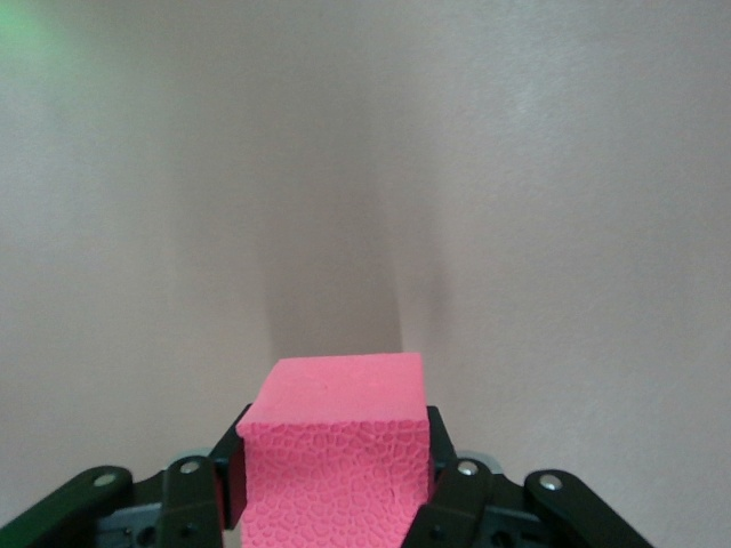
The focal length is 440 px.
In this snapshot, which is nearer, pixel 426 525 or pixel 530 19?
pixel 426 525

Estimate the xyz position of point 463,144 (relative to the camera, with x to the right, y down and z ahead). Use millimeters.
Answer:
(49, -70, 229)

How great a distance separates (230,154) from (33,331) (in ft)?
0.543

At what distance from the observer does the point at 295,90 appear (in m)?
0.245

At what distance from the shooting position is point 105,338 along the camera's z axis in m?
0.262

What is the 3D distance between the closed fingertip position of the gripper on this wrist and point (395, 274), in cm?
9.8

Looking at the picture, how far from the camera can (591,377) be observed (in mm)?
216

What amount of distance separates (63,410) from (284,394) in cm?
20.2

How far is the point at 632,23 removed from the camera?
0.216 metres

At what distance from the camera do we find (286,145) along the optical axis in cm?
24.5

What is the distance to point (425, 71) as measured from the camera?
0.233 meters

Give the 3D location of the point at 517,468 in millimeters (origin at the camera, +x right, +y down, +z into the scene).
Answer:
(75, 95, 221)

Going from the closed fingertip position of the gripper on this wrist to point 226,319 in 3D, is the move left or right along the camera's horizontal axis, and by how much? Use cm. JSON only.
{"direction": "left", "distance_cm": 7.0}

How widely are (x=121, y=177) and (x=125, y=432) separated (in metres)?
0.151

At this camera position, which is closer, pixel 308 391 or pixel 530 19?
pixel 308 391

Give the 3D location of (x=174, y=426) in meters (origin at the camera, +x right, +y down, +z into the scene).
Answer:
(-0.112, 0.085, 0.253)

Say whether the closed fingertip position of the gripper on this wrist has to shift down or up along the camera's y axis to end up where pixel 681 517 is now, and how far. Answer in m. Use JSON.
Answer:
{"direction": "down", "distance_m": 0.051}

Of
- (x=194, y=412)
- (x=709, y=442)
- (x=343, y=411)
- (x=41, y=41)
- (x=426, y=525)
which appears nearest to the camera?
(x=426, y=525)

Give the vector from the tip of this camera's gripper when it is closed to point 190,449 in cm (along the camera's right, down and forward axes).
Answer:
(-9.2, 3.5, 8.7)

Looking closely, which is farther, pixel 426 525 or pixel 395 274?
pixel 395 274

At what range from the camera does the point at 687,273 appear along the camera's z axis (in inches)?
8.24

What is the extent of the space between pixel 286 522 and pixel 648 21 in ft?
0.881

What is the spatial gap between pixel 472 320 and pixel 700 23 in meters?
0.179

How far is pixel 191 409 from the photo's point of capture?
0.825 feet

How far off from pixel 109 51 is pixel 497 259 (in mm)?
260

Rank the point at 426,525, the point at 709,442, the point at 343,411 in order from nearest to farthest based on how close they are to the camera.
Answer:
the point at 426,525
the point at 343,411
the point at 709,442

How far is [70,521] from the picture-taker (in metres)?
0.092
